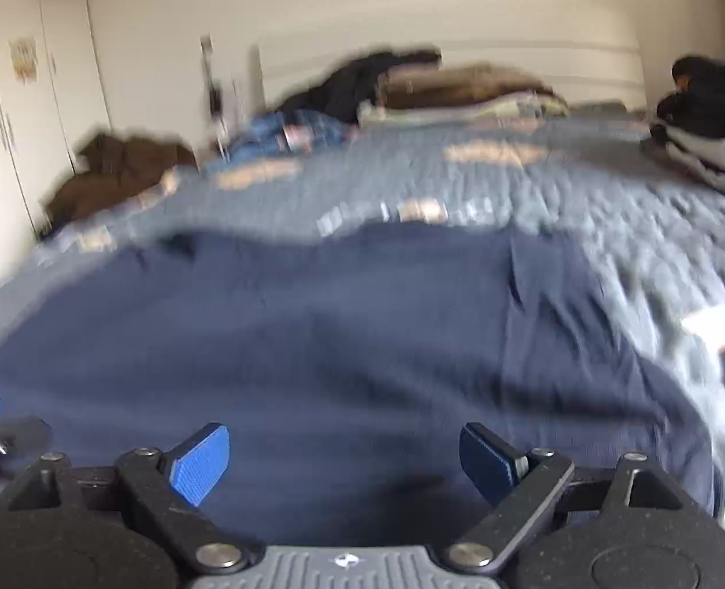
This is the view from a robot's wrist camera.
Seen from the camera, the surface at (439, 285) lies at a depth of 11 in.
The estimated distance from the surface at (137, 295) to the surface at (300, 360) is 9 in.
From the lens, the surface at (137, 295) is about 14 in away.
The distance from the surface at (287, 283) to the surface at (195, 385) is 4 in.
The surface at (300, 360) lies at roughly 9 in from the camera.
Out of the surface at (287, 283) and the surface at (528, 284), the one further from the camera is the surface at (287, 283).
